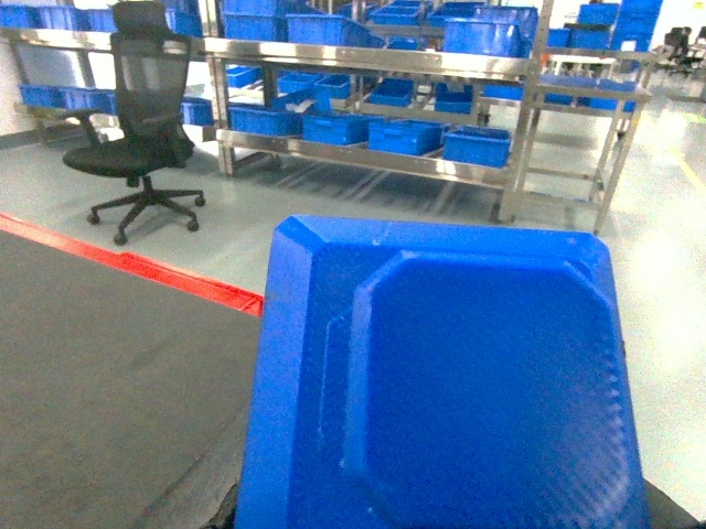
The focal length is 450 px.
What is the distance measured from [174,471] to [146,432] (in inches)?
1.82

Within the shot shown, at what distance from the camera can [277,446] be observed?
0.072 metres

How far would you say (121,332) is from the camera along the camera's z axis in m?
0.449

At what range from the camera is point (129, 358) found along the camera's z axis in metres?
0.415

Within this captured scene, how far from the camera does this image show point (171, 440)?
33.9 cm

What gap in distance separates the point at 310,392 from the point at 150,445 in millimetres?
321

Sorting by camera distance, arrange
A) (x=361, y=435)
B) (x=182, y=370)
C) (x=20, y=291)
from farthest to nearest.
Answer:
(x=20, y=291) → (x=182, y=370) → (x=361, y=435)

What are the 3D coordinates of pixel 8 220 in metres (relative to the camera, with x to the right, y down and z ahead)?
(-0.543, -0.084, 0.678)

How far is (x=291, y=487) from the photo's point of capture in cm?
6.9

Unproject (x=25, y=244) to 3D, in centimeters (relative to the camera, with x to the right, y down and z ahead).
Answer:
(-46.2, -4.3, 60.7)

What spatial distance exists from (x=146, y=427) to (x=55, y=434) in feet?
0.212

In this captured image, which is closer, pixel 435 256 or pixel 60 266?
pixel 435 256

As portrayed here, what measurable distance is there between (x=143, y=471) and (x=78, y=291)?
11.30 inches

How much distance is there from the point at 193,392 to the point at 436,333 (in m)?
0.362

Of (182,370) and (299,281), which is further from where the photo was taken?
(182,370)

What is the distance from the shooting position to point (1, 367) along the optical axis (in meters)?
0.398

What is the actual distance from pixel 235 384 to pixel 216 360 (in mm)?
38

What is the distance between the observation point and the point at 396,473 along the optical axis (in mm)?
67

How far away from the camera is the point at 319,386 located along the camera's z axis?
0.240ft

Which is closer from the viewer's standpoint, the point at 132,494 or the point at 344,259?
the point at 344,259

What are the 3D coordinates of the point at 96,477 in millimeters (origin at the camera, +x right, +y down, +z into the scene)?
(-186, 141, 309)

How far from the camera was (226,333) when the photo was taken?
0.454 metres

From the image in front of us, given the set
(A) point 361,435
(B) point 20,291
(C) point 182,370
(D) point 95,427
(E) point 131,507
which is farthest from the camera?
(B) point 20,291
